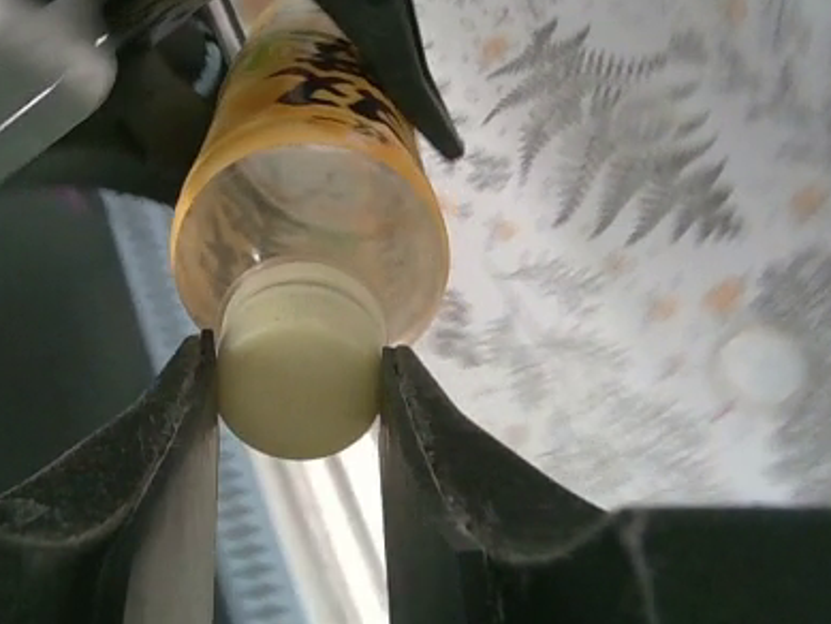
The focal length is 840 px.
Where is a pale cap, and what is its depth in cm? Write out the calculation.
Pixel: (295, 364)
Edges: (301, 261), (301, 460)
Size in pixels = 460 - 261 = 199 px
Physical size ≈ 3.5 cm
Depth = focal length · physical size / size in pixels = 840 · 3.5 / 199 = 14.8 cm
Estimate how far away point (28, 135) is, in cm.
12.8
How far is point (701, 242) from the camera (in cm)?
40.8
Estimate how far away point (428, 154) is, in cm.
47.9
